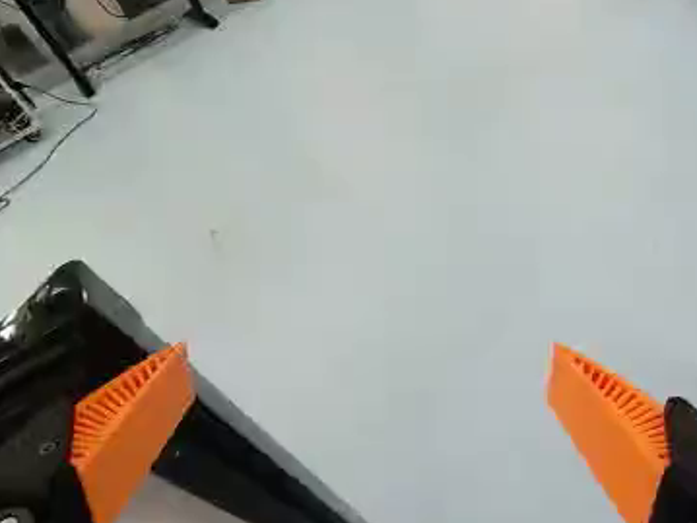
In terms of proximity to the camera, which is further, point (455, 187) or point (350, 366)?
point (455, 187)

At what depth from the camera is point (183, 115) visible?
7.320 ft

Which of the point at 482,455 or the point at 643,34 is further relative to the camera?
the point at 643,34

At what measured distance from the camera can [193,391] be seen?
20.2 cm

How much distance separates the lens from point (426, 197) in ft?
4.455

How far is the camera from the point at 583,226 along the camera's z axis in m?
1.116

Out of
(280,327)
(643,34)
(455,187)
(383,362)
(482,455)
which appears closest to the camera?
(482,455)

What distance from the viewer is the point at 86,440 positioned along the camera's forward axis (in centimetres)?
13.1

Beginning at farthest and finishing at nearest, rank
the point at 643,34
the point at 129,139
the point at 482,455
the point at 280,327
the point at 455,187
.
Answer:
the point at 129,139, the point at 643,34, the point at 455,187, the point at 280,327, the point at 482,455

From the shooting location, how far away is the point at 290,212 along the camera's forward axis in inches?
58.89

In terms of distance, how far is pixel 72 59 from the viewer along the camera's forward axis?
10.008ft

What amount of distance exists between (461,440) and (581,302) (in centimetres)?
40.3

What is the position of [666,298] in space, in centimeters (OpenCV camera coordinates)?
(66.5, 7.7, 93.2)

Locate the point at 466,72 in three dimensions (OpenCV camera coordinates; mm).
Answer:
(456, -723, 1741)

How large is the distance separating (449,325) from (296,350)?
367 mm

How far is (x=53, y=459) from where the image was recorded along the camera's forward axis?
119mm

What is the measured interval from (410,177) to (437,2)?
131.5cm

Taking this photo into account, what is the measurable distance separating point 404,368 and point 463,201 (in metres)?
0.541

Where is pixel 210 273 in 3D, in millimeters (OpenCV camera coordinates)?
(-409, 34, 1409)

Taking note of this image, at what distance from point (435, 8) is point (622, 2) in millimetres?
824

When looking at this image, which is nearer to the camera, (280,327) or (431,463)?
(431,463)

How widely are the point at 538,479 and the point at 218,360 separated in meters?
0.766

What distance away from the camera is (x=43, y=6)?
285.9 cm
